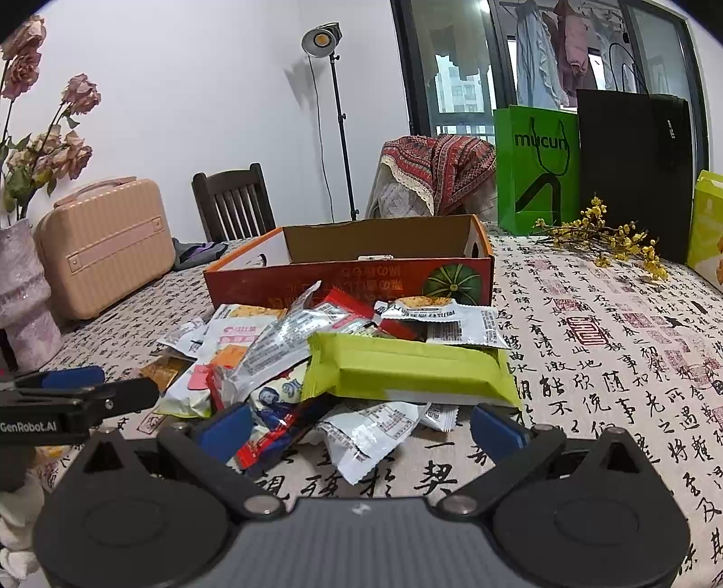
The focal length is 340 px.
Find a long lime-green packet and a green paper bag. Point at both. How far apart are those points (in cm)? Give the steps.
Long lime-green packet: pixel (407, 369), depth ≈ 20.1 cm
Green paper bag: pixel (536, 168), depth ≈ 54.1 cm
Offset across the image ≈ 45.8 cm
Depth offset = 54.1 − 20.1 = 34.0 cm
Straight-line distance = √(offset across the image² + depth offset²) = √(45.8² + 34.0²) = 57.0 cm
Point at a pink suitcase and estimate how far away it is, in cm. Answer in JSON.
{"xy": [104, 244], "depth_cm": 50.0}
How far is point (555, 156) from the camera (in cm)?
52.2
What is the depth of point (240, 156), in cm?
117.4
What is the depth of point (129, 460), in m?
0.059
